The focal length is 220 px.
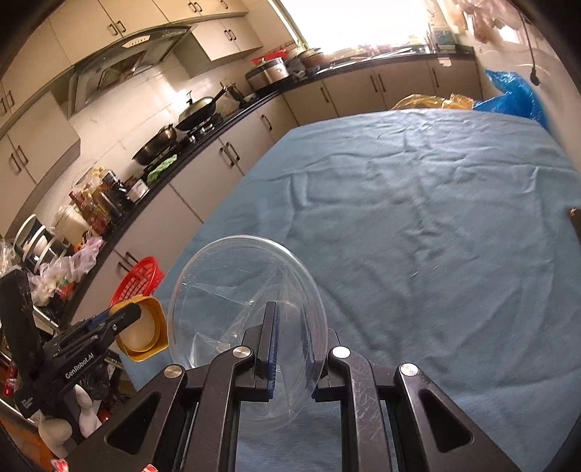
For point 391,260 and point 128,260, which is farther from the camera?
point 128,260

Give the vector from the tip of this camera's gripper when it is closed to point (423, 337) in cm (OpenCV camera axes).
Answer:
(10.4, 3.0, 0.9)

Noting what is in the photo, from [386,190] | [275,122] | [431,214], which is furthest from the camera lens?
[275,122]

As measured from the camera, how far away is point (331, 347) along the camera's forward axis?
0.285ft

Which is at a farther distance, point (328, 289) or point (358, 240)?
point (358, 240)

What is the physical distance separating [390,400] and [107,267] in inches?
39.33

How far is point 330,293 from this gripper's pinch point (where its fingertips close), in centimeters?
8.5

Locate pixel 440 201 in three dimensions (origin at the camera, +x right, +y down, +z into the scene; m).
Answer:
(0.177, -0.057, 0.206)

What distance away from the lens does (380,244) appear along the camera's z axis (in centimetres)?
21.2

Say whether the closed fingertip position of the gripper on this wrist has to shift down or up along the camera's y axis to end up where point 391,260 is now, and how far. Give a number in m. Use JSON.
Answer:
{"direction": "up", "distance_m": 0.027}

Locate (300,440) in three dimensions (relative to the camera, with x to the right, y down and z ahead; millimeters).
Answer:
(11, 145, 124)

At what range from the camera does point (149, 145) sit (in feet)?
3.059

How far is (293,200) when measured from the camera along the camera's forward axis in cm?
33.5

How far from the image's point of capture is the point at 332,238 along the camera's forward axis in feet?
0.812

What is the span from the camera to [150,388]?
0.179 ft

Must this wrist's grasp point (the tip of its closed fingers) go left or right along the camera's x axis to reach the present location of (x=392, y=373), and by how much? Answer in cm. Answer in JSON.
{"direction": "right", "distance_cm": 3.9}

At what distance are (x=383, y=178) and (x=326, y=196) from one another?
3.36 inches

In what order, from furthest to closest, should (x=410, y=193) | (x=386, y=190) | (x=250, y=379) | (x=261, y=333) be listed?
(x=386, y=190) > (x=410, y=193) > (x=261, y=333) > (x=250, y=379)

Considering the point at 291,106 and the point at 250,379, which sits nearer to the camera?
the point at 250,379

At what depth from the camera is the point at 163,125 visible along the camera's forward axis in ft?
4.105

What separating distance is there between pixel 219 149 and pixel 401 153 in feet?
3.421

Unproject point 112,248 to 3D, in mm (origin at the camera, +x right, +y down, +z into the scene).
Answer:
(-713, -7, 708)

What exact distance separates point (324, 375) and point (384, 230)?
188mm

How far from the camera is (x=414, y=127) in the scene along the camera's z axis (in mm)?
330

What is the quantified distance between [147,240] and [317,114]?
1431 mm

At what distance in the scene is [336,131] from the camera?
0.452 metres

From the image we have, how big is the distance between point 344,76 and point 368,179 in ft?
4.474
